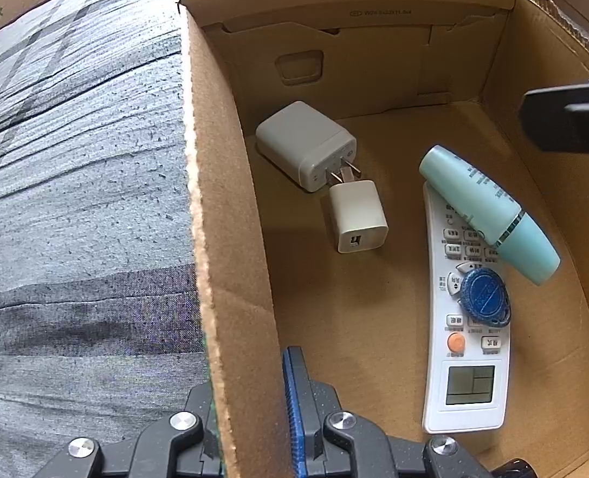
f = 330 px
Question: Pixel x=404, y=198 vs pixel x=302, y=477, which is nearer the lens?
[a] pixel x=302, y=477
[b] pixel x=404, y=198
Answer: [a]

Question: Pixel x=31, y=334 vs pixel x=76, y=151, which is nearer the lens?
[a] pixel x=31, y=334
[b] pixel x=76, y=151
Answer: [a]

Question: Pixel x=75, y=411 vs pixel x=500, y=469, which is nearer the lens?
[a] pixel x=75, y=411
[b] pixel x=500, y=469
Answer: [b]

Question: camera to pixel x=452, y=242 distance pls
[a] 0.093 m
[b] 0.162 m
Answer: [b]

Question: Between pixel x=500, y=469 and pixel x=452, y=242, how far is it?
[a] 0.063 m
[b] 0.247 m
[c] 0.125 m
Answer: [c]

